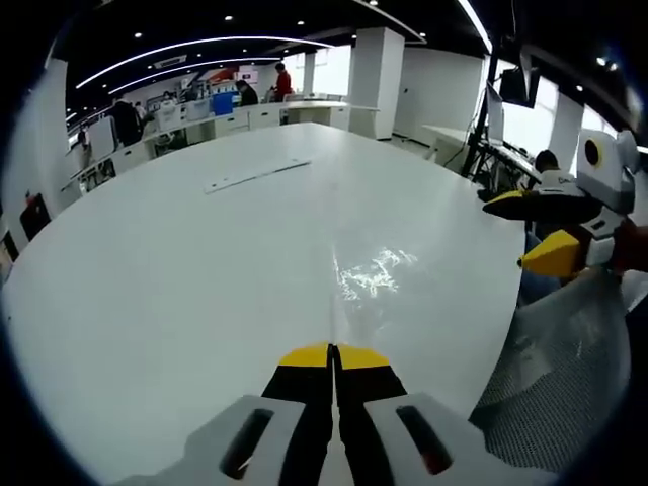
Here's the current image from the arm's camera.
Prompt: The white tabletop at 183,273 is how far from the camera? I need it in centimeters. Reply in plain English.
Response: Estimated at 24.9 cm.

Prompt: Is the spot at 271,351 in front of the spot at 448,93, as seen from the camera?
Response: Yes

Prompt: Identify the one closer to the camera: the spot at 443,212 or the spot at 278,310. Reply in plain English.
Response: The spot at 278,310, it seems.

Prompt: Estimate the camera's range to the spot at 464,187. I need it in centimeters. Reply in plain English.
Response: 56.3 cm, roughly.

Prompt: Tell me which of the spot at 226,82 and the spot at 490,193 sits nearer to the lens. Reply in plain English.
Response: The spot at 490,193, by the look of it.

